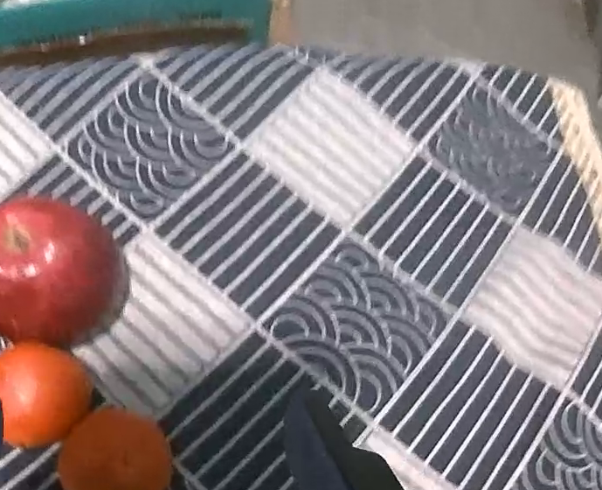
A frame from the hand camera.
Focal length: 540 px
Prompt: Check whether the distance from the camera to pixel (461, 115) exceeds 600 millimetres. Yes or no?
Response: no

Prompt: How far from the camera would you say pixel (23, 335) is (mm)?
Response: Estimated at 197 millimetres.

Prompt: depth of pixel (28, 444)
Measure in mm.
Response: Roughly 182 millimetres from the viewpoint.

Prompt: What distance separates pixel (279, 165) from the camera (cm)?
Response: About 29.7 centimetres from the camera.

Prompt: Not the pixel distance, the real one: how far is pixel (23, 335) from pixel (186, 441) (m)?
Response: Straight line: 0.084 metres.

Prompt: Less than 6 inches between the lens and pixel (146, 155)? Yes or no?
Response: no

